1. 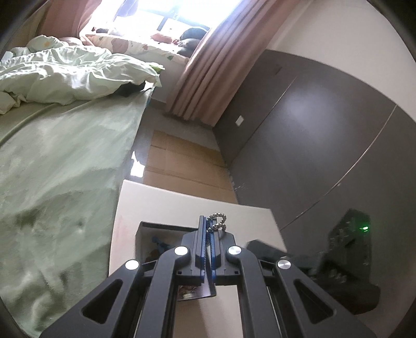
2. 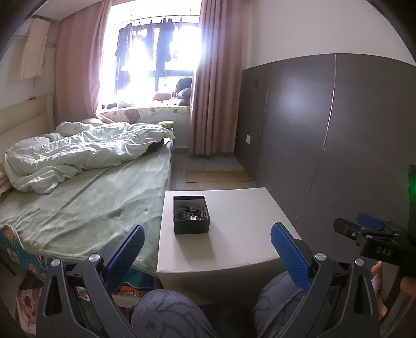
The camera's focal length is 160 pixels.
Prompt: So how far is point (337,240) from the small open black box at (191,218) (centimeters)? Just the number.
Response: 72.3

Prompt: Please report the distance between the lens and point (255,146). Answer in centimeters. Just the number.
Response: 150.0

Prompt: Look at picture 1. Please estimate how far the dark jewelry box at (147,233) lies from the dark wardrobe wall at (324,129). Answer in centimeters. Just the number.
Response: 89.8

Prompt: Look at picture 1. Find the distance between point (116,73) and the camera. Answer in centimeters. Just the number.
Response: 47.5

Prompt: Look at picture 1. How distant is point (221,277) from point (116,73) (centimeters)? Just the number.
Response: 73.7

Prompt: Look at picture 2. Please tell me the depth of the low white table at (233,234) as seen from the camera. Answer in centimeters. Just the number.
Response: 45.7

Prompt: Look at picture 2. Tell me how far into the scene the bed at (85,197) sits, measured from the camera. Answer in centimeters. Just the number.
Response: 52.3

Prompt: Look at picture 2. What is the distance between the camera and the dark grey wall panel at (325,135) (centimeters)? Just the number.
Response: 65.1

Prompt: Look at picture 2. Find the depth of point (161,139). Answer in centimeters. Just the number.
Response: 102.7

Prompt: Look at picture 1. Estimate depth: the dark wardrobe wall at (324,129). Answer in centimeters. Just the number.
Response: 65.1

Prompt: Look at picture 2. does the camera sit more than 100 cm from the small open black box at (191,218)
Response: no

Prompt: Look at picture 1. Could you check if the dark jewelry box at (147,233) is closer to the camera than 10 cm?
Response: no

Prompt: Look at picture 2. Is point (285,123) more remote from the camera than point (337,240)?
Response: yes

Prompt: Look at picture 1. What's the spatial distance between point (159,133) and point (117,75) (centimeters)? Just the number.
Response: 79.9

